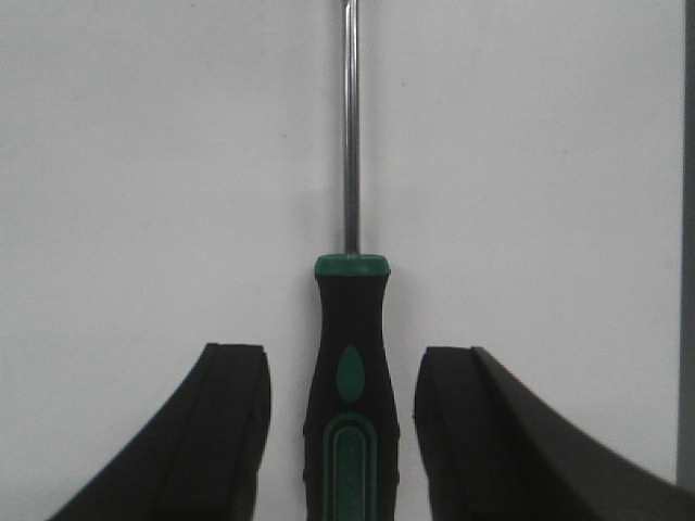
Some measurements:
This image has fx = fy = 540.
**Question:** Let me know whether pixel 582,503 is farther from the camera than 10 cm.
[1] No
[2] Yes
**Answer:** [1] No

**Question:** What's the distance from my viewpoint to pixel 471,391?
[1] 10.1 cm
[2] 55.8 cm
[3] 17.9 cm
[4] 31.6 cm
**Answer:** [1] 10.1 cm

**Question:** Check which of pixel 506,422 and pixel 370,30 is farther from the camera.
[1] pixel 370,30
[2] pixel 506,422
**Answer:** [1] pixel 370,30

**Question:** How far does the camera sit from pixel 635,79?
[1] 39.3 cm
[2] 10.0 cm
[3] 19.8 cm
**Answer:** [3] 19.8 cm

**Question:** Give the 3D distance separating pixel 635,79 and pixel 29,265.
[1] 47.1 cm
[2] 23.0 cm
**Answer:** [2] 23.0 cm

